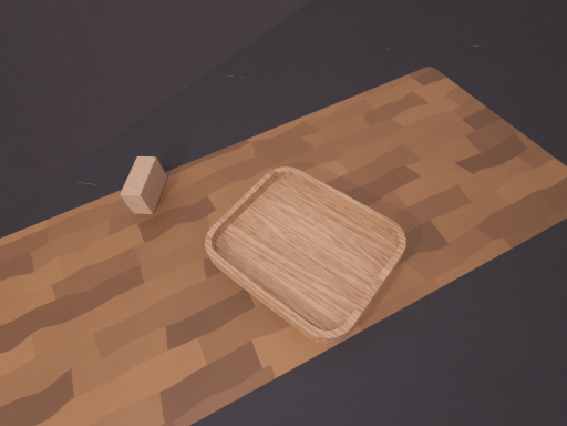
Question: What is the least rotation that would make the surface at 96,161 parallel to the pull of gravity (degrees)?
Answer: 90°

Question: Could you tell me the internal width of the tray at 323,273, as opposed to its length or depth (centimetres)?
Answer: 14.1 cm

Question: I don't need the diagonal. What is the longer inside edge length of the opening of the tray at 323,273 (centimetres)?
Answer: 17.6 cm

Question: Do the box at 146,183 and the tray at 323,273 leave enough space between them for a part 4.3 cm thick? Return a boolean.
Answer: true

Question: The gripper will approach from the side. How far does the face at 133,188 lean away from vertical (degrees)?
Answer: 90°

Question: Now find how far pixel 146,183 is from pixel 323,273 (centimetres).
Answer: 24.0 cm

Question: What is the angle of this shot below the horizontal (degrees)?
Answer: 55°

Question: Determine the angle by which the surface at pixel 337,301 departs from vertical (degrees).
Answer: 90°

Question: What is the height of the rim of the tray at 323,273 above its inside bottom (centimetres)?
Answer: 1.5 cm

